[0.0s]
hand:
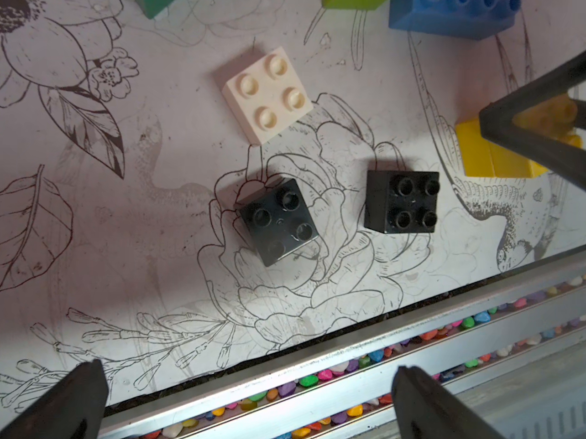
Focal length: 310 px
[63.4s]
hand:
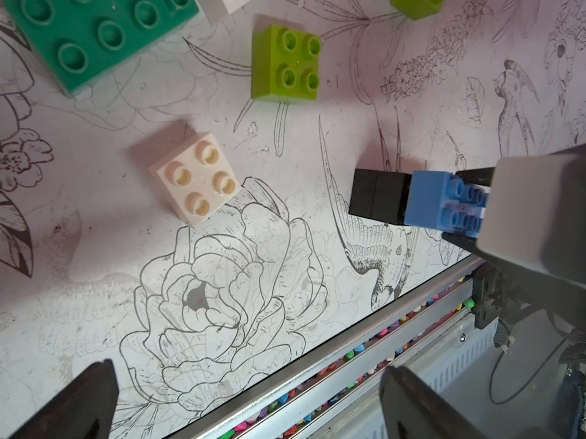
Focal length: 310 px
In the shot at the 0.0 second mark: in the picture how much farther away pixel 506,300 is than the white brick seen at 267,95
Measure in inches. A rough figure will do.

Around 4 inches, I think.

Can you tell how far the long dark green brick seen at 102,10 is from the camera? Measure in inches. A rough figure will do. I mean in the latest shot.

I'd say 4 inches.

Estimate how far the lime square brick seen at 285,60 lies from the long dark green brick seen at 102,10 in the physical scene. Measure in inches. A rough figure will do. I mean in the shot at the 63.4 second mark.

My estimate is 3 inches.

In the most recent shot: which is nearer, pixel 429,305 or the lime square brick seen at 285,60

The lime square brick seen at 285,60, I think.

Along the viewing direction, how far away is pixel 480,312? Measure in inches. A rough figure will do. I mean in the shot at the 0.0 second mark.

Looks like 9 inches.

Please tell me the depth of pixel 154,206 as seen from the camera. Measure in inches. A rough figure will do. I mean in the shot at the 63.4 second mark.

6 inches, roughly.

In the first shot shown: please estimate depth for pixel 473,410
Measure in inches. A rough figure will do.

The camera is 9 inches from pixel 473,410.

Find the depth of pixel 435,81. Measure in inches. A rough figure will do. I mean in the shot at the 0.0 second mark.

About 8 inches from the camera.

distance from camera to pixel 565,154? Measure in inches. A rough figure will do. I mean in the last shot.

4 inches or so.

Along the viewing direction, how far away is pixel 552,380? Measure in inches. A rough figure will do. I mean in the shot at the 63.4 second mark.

Around 25 inches.

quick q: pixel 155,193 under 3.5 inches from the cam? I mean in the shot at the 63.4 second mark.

No.

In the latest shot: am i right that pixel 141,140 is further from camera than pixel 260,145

No.

